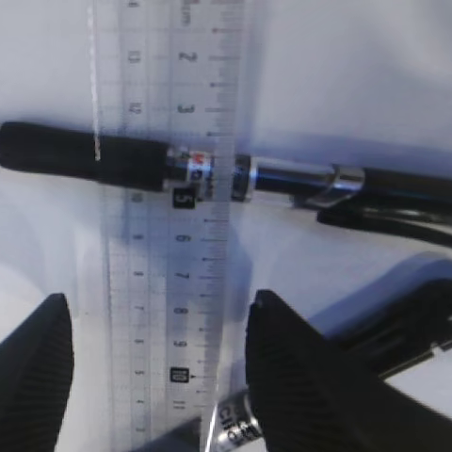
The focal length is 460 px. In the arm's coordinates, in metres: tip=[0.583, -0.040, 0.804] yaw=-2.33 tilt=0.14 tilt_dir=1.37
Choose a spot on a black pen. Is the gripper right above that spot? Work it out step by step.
Black pen: at (371, 200)
Spot straight below the gripper: (157, 299)
Error right in the picture: about 0.048 m
Error up in the picture: about 0.033 m
Picture right, in the arm's axes = (cos(yaw), sin(yaw)) = (cos(-2.33), sin(-2.33)) = (-0.688, -0.725)
Picture up, in the arm's axes = (-sin(yaw), cos(yaw)) = (0.725, -0.688)
Move = error right * picture right + error up * picture up = 0.048 * (-0.688, -0.725) + 0.033 * (0.725, -0.688) = (-0.009, -0.058) m
New position = tip + move = (0.583, -0.040) + (-0.009, -0.058) = (0.574, -0.098) m
Distance to move = sqrt((-0.009)^2 + (-0.058)^2) = 0.059 m
Lined up (within 0.02 m)? 0.059 >= 0.02, so no
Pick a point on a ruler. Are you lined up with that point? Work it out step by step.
Ruler: at (166, 56)
Spot straight below the gripper: (157, 299)
Error right in the picture: about 0.001 m
Error up in the picture: about 0.062 m
Picture right, in the arm's axes = (cos(yaw), sin(yaw)) = (cos(-2.33), sin(-2.33)) = (-0.688, -0.725)
Picture up, in the arm's axes = (-sin(yaw), cos(yaw)) = (0.725, -0.688)
Move = error right * picture right + error up * picture up = 0.001 * (-0.688, -0.725) + 0.062 * (0.725, -0.688) = (0.044, -0.043) m
New position = tip + move = (0.583, -0.040) + (0.044, -0.043) = (0.627, -0.083) m
Distance to move = sqrt(0.044^2 + (-0.043)^2) = 0.062 m
Lined up (within 0.02 m)? 0.062 >= 0.02, so no
